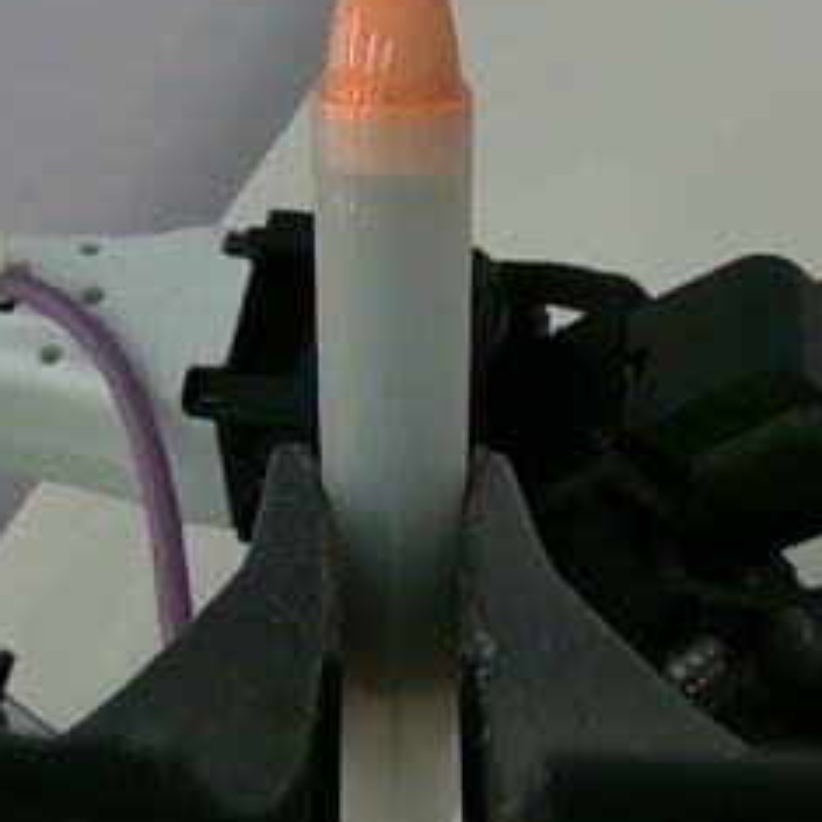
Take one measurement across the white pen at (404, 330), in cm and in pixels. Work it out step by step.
Real size: about 1.4 cm
Edges: (316, 330), (470, 330)
Size in pixels = 470 - 316 = 154 px
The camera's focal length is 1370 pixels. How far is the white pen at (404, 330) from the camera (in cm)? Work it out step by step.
Distance from the camera = focal length * real size / size in pixels = 1370 * 1.4 / 154 = 12.5 cm
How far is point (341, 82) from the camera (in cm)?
11.6
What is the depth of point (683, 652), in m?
0.353
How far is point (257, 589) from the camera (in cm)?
10.4
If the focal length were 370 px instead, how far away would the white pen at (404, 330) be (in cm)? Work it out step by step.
Distance from the camera = focal length * real size / size in pixels = 370 * 1.4 / 154 = 3.4 cm
